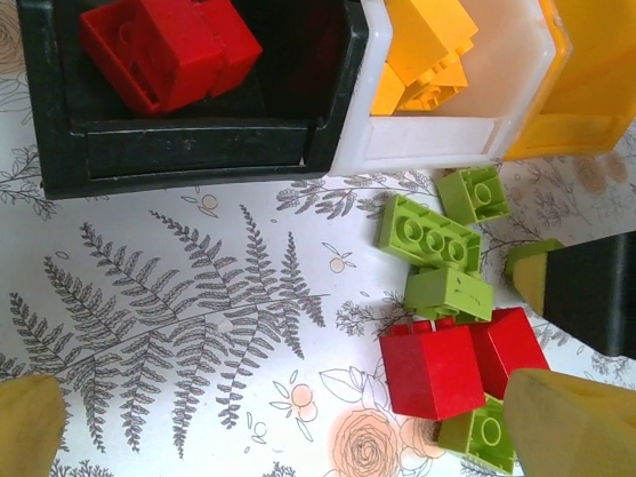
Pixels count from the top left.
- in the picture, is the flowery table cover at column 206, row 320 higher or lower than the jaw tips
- Higher.
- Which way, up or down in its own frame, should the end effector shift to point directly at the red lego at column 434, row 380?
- Down.
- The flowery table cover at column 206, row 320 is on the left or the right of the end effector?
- Left.
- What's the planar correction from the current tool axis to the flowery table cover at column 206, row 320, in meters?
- 0.032 meters to the left / 0.050 meters down.
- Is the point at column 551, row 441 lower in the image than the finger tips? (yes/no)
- Yes.
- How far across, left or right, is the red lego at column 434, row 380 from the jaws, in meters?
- 0.070 meters to the right.
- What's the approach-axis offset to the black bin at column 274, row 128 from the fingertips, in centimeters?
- Approximately 11.4 centimeters.
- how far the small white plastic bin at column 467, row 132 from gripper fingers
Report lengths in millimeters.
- Approximately 196 millimeters.
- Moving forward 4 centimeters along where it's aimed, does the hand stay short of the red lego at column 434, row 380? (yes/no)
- Yes.
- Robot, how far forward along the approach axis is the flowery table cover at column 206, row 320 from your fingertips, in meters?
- Approximately 0.090 meters.
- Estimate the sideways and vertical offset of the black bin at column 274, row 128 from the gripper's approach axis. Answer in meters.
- 0.002 meters to the left / 0.029 meters up.
